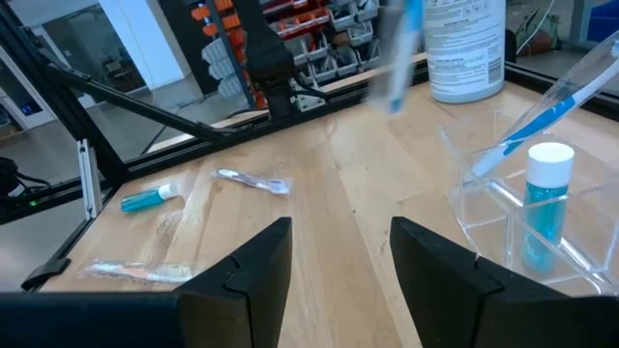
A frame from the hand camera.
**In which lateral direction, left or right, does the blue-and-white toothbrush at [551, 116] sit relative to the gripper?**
right

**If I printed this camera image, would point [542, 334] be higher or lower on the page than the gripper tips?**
lower

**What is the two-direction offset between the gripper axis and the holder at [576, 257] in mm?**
right: 184 mm, then down: 79 mm

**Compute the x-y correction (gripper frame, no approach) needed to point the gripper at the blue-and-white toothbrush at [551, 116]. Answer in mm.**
right: 151 mm, then up: 20 mm

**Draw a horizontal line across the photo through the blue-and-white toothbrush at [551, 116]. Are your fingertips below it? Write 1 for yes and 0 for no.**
1

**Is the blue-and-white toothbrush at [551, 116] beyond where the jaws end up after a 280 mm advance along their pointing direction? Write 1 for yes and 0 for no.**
0

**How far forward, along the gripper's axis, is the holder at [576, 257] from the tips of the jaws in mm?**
94 mm

